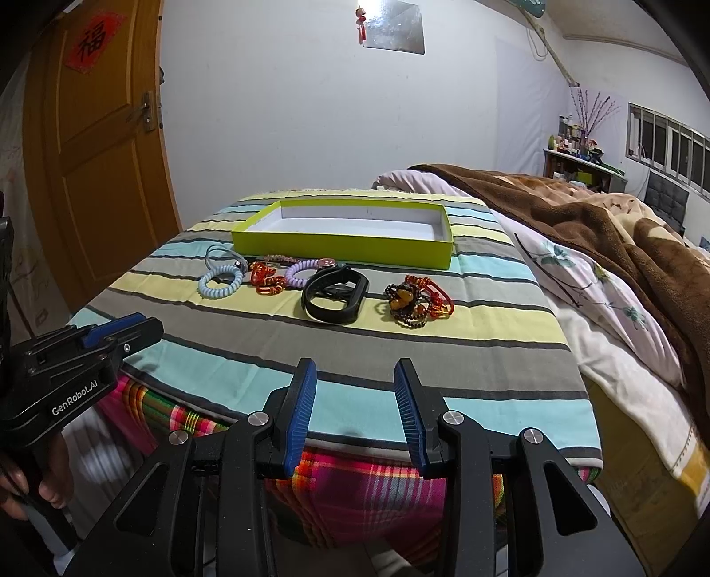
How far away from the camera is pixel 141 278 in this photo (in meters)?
0.314

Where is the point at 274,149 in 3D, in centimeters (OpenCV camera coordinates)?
(-41.7, -78.9, 125.3)

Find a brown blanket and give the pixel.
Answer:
(621,231)

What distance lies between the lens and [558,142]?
1615 millimetres

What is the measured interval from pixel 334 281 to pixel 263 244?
0.128m

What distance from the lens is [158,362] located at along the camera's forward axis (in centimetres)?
18.5

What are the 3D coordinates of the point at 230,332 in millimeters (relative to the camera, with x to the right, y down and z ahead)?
(-106, 30, 218)

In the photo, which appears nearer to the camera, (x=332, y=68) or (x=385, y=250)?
(x=385, y=250)

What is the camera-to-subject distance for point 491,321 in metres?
0.219

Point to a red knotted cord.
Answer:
(266, 277)

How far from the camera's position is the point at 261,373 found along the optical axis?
0.181 m

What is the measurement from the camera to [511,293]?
25.0 centimetres

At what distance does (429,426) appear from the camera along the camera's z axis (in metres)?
0.075

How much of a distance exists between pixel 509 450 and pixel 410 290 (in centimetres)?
17.5

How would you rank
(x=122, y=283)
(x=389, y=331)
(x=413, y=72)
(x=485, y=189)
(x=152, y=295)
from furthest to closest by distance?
(x=413, y=72) > (x=485, y=189) > (x=122, y=283) > (x=152, y=295) > (x=389, y=331)

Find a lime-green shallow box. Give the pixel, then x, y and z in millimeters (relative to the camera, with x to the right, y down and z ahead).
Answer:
[341, 245], at (-13, -60, 309)

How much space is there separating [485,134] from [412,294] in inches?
76.66

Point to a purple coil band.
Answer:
[301,273]

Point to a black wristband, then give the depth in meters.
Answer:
[335, 297], 0.258 meters

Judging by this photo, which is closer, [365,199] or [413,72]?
[365,199]

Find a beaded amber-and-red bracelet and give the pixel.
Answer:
[415, 304]

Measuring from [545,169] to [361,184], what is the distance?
179.2cm

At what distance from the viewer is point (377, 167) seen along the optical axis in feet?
4.834
